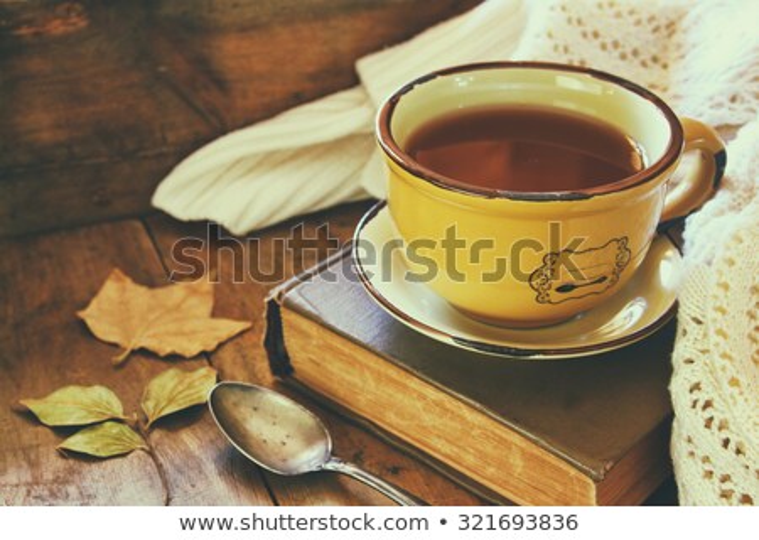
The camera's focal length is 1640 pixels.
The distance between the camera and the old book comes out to 61.2 cm.
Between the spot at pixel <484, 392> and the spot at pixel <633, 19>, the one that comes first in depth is the spot at pixel <484, 392>.
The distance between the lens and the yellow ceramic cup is 59.0 cm.
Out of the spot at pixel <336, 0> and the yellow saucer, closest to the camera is the yellow saucer.
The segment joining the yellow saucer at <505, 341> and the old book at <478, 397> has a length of 2.5 cm.
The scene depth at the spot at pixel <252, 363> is 69.6 cm.
